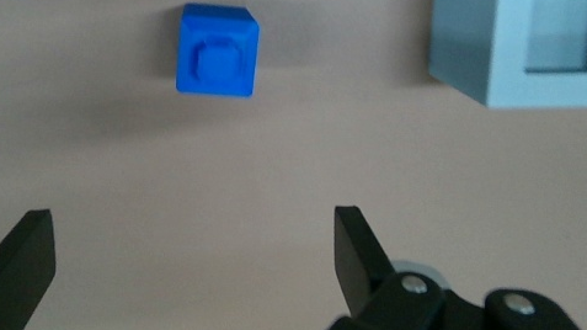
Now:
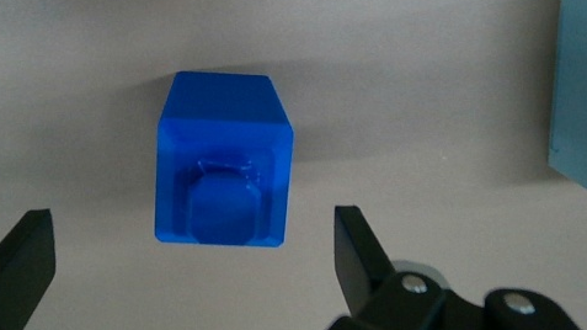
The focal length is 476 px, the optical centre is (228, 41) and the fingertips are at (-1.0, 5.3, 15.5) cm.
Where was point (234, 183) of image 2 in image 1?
[226, 50]
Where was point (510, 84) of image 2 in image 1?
[403, 17]
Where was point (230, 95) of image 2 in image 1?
[222, 12]
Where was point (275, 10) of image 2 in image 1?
out of view
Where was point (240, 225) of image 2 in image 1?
[228, 75]
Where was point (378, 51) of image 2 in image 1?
out of view
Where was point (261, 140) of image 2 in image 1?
[240, 29]
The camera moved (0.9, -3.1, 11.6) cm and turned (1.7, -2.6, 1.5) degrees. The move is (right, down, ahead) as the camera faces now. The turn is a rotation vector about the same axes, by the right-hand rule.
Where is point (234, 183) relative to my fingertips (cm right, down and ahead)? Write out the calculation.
Match in image 1: (226, 50)
Lens distortion: small
Corrected for the turn = (226, 50) rotated by (-1.7, 2.6, -1.5) degrees = (248, 64)
Disparity in y = 64 − 183 = -119 px
Pixels from centre = 64 − 41 = 23 px
Depth = (focal length × move down − pixels from centre × move ahead) ÷ disparity = (476 × (-3.1) − 23 × 11.6) ÷ (-119) = (-1475.6 − 266.8) ÷ (-119) = -1742.4 ÷ (-119) = 14.6 cm
Right of the camera = (x − centre x) × depth ÷ focal length = (234 − 228) × 14.6 ÷ 476 = 0.2 cm
Down from the camera = (y − centre y) × depth ÷ focal length = (183 − 41) × 14.6 ÷ 476 = 4.4 cm
From the fingertips = (right, down, depth) − fingertips = (0.2, 4.4, 14.6) − (-1.0, 5.3, 15.5) = (1.2, -0.9, -0.9) cm
Between the fingers? yes
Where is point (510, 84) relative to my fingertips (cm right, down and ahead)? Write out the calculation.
Match in image 1: (403, 17)
Lens distortion: small
Corrected for the turn = (403, 17) rotated by (-1.7, 2.6, -1.5) degrees = (427, 26)
Disparity in x = 427 − 510 = -83 px
Pixels from centre = 427 − 228 = 199 px
Depth = (focal length × move right − pixels from centre × move ahead) ÷ disparity = (476 × 0.9 − 199 × 11.6) ÷ (-83) = (428.4 − 2308.4) ÷ (-83) = -1880 ÷ (-83) = 22.7 cm
Right of the camera ≈ 13.6 cm
Down from the camera ≈ 2.1 cm
From the fingertips = (right, down, depth) − fingertips = (13.6, 2.1, 22.7) − (-1.0, 5.3, 15.5) = (14.6, -3.2, 7.2) cm
Between the fingers? no
